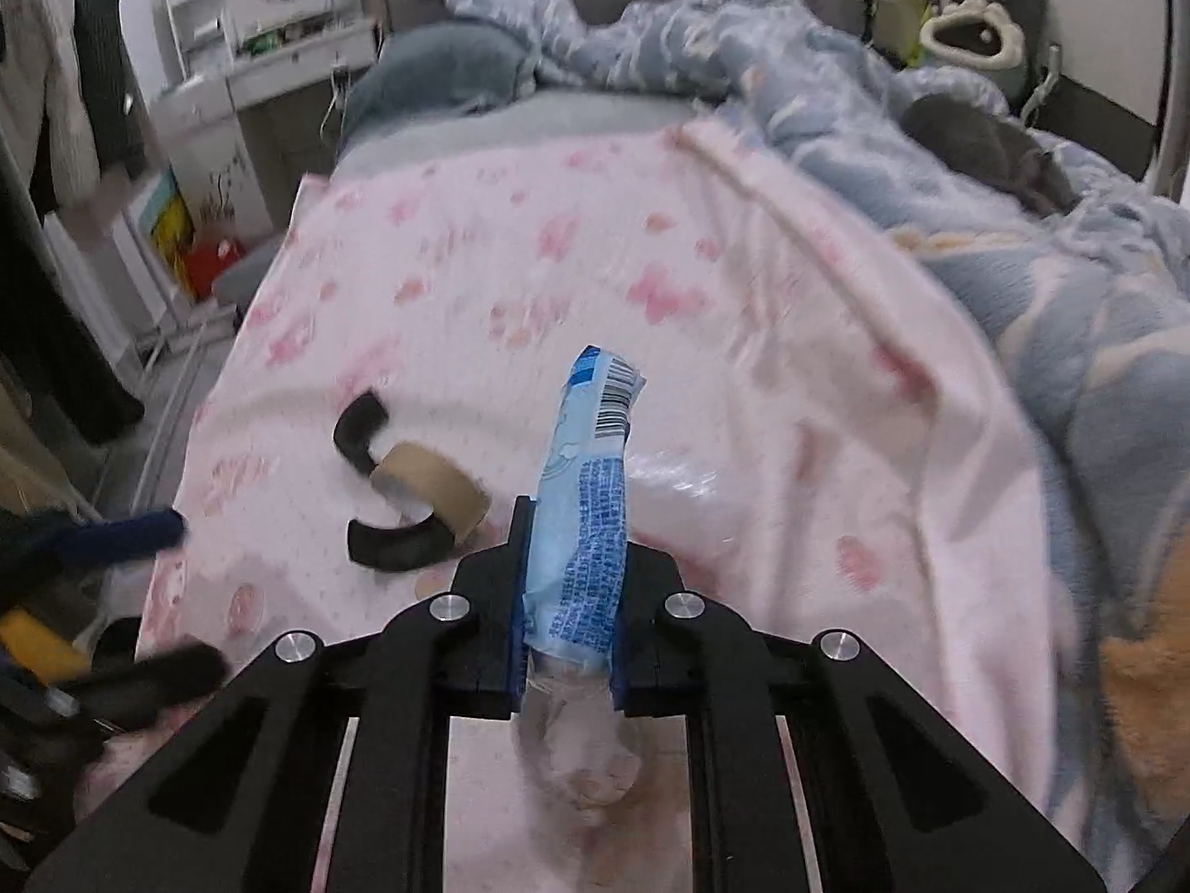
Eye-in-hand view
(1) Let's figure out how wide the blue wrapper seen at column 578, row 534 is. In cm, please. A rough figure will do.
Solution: Approximately 2 cm.
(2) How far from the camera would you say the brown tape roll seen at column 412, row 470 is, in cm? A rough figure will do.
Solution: Approximately 19 cm.
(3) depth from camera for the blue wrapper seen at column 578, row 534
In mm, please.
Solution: Approximately 92 mm.
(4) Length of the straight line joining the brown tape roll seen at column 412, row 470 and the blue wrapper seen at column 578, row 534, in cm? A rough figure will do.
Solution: Approximately 11 cm.
